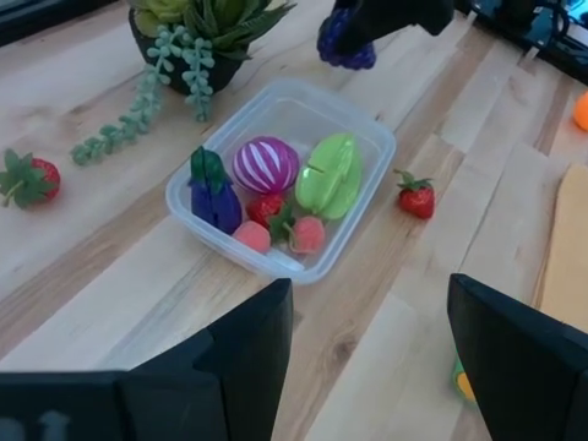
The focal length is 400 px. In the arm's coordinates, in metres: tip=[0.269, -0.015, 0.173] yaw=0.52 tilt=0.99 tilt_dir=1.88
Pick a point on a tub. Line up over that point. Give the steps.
Tub: pixel (353, 211)
Spot straight below the gripper: (261, 409)
Error right in the image ≈ 0.046 m
Error up in the image ≈ 0.130 m
Image right, in the arm's axes = (cos(yaw), sin(yaw)) = (cos(0.52), sin(0.52)) = (0.868, 0.497)
Image up, in the arm's axes = (-sin(yaw), cos(yaw)) = (-0.497, 0.868)
Move = error right × image right + error up × image up = 0.046 × (0.868, 0.497) + 0.130 × (-0.497, 0.868) = (-0.025, 0.136) m
Target = tip + move = (0.269, -0.015) + (-0.025, 0.136) = (0.244, 0.121) m
Distance to move = √((-0.025)² + 0.136²) = 0.138 m
Lined up already (within 0.02 m)? 0.138 ≥ 0.02, so no
